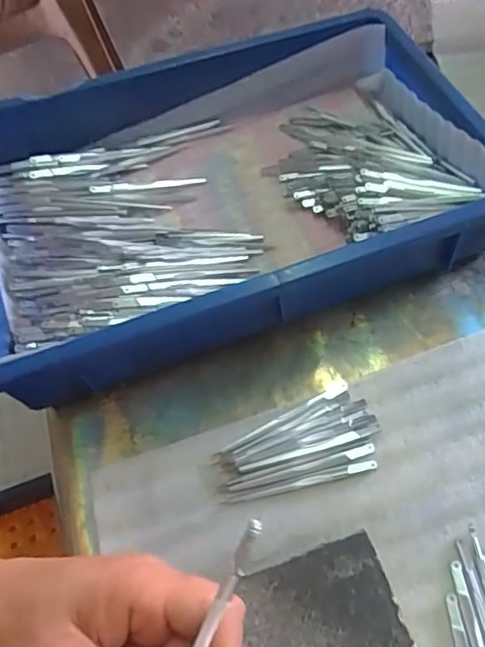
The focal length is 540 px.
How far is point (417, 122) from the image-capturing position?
504mm

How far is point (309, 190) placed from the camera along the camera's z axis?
0.493m

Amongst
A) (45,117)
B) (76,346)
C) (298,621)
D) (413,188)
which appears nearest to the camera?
(298,621)

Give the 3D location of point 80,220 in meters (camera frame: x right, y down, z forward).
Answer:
(-0.134, -0.088, 0.506)

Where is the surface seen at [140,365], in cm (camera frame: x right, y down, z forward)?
(-7.1, 3.3, 41.7)

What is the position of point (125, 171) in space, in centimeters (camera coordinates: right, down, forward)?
(-10.5, -14.4, 55.2)

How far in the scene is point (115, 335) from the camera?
0.369 meters

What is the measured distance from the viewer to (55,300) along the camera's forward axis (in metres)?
0.463

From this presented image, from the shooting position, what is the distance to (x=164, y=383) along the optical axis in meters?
0.429

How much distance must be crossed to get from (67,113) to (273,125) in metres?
0.194

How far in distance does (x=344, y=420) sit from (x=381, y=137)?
28.8 cm

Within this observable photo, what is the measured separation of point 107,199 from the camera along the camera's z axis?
1.714 feet

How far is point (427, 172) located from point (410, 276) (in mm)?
97

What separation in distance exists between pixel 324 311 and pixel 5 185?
1.050ft

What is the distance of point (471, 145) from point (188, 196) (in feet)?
0.847

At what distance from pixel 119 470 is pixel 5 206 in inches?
10.85

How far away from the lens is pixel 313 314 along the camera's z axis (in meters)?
0.435

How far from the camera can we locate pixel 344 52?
552 millimetres

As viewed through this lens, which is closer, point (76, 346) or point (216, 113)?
point (76, 346)

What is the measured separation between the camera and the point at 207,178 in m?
0.542

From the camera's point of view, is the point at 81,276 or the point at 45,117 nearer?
the point at 81,276

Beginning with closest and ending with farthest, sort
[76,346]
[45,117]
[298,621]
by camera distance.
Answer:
1. [298,621]
2. [76,346]
3. [45,117]
